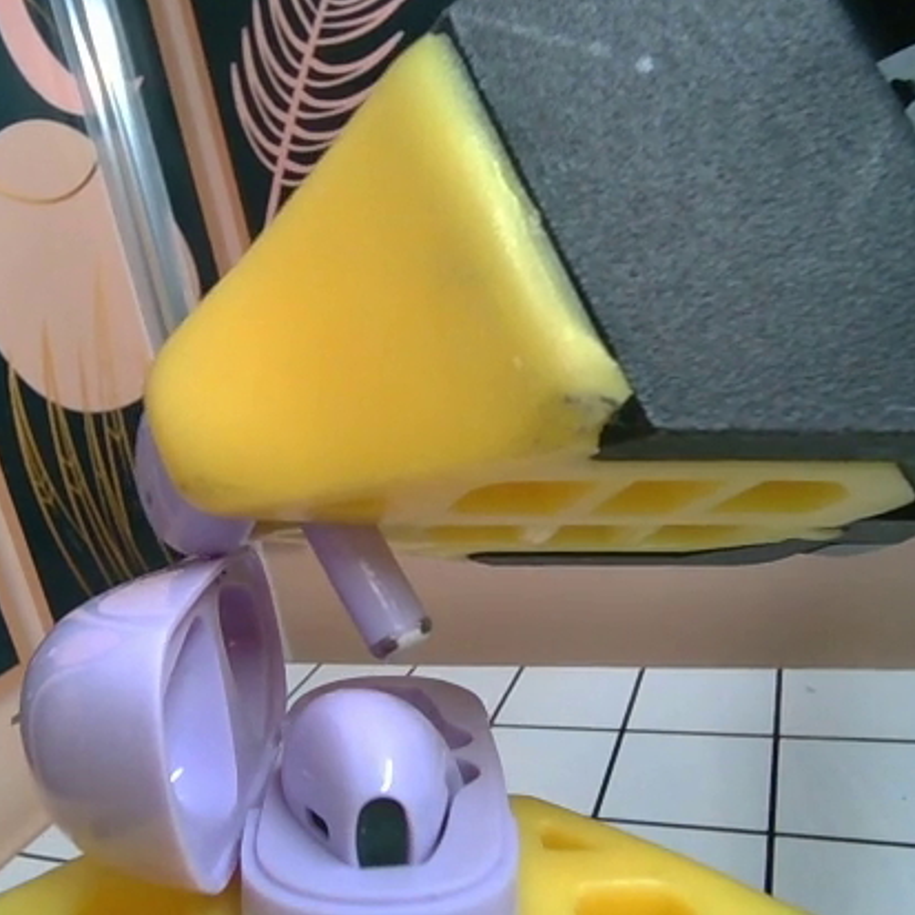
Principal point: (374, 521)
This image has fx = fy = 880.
What is the 3D position of the lilac earbud relative to the camera, given as x, y, z in cm with axes x right, y down, z forward?
Answer: (0.0, 1.8, 6.2)
